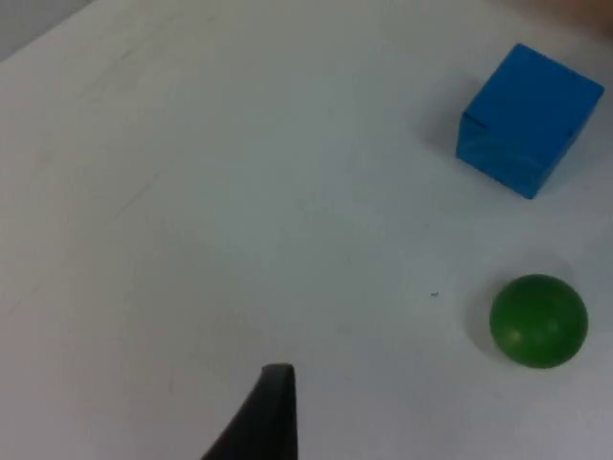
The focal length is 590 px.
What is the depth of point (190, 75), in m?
0.39
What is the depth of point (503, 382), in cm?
29.4
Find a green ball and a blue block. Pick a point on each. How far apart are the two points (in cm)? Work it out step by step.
Green ball: at (537, 315), depth ≈ 27.0 cm
Blue block: at (524, 119), depth ≈ 28.3 cm
Gap across the image ≈ 9.2 cm
Depth gap = 28.3 - 27.0 = 1.3 cm
Distance = √(gap across the image² + depth gap²) = √(9.2² + 1.3²) = 9.3 cm
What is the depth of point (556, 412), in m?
0.29
